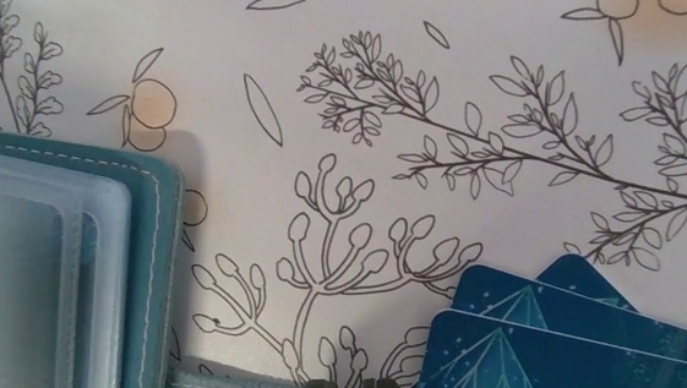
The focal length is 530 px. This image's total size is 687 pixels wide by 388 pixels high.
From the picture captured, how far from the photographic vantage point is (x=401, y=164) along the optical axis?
0.091 m

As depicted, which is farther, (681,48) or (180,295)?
(180,295)

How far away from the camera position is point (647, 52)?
82mm

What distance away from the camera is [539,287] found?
8.8cm

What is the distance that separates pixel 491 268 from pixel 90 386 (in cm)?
7.3

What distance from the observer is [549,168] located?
86 mm

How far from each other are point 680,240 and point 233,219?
0.076 m

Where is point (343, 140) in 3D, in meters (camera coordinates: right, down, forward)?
(0.000, -0.009, 0.093)

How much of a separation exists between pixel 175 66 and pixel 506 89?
59 millimetres

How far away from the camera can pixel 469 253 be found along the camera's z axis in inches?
3.54

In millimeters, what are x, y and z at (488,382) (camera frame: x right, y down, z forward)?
(25, 33, 90)

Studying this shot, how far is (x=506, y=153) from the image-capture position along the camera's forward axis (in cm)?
8.7

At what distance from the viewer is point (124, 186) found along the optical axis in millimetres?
90

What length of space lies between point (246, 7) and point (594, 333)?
0.082 m

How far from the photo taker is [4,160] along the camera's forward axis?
90 millimetres

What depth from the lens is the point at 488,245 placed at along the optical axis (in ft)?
0.293

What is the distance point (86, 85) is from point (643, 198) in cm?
10.1

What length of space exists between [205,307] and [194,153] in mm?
30

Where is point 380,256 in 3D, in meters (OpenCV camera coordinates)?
(0.007, 0.011, 0.093)
